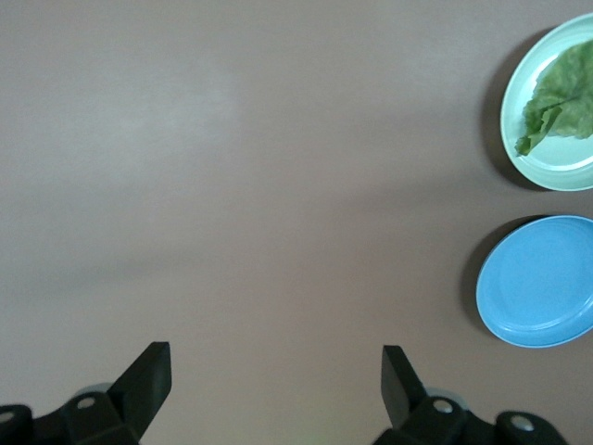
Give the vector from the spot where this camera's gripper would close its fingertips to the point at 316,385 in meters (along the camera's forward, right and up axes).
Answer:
(0.399, 0.037, -0.188)

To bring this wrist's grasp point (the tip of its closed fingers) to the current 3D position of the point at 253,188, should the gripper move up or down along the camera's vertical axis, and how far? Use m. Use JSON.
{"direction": "up", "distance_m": 0.112}

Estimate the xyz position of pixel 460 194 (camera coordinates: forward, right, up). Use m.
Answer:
(0.476, 0.215, 0.043)

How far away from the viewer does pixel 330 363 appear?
1.812 feet

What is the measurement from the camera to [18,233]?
1.610 feet

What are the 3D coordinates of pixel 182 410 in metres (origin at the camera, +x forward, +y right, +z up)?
(0.578, -0.190, -0.298)

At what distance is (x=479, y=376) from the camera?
22.04 inches

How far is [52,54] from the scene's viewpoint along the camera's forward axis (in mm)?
426

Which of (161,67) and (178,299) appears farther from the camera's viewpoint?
(178,299)

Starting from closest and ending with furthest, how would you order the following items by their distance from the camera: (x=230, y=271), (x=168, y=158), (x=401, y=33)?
(x=401, y=33) → (x=168, y=158) → (x=230, y=271)

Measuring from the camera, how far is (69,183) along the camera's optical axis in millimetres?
471

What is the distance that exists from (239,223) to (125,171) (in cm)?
16.2

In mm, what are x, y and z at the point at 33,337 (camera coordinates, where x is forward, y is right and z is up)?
(539, -402, -168)

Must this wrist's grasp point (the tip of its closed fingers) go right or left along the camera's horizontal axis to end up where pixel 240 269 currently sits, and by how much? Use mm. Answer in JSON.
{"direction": "left", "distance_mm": 73}

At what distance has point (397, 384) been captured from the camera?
0.403ft

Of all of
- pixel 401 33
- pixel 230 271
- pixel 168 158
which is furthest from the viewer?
pixel 230 271

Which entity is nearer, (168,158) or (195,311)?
(168,158)

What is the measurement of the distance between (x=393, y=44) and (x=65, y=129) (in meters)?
0.420

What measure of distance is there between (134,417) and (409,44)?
1.490 feet

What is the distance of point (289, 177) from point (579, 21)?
36.8 cm

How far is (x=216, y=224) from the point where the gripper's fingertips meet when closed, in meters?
0.345

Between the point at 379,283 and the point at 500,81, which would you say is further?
the point at 379,283

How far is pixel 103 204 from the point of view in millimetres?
479

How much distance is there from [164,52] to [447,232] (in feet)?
1.409

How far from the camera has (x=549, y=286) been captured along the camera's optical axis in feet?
1.675

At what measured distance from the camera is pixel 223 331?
0.536 metres

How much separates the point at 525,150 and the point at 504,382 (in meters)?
0.364
